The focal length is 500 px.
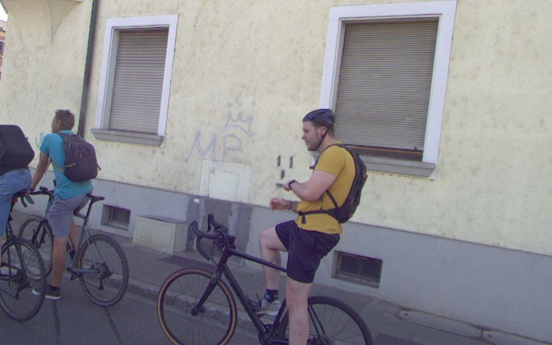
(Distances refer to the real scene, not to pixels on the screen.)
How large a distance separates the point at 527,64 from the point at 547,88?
0.33 m

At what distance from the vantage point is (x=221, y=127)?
757cm

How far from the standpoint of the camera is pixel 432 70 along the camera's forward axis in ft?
21.9

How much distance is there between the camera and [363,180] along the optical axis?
11.9 ft

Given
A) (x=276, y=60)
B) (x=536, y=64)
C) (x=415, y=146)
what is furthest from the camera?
(x=276, y=60)

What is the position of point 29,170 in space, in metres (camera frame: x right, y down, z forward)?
(-2.18, -0.01, 4.18)

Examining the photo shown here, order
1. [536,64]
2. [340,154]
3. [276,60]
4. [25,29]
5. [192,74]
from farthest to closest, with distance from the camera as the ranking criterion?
[25,29], [192,74], [276,60], [536,64], [340,154]

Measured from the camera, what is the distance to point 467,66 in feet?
20.9

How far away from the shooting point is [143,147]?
810 centimetres

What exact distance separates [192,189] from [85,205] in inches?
112

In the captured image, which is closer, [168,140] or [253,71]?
[253,71]

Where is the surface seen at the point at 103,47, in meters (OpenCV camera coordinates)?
(-3.04, -2.13, 8.51)

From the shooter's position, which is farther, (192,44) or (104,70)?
(104,70)

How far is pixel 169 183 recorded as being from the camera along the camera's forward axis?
7.90m

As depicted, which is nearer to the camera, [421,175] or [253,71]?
[421,175]

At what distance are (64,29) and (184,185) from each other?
3.85 m

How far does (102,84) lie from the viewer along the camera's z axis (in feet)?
27.9

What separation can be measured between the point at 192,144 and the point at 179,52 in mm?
1449

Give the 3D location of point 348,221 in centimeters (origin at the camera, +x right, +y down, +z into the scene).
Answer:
(49, 33, 366)

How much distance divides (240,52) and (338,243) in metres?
4.51

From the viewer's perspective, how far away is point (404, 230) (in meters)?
6.59

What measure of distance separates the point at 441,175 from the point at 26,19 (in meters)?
7.83

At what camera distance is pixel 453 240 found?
636 cm
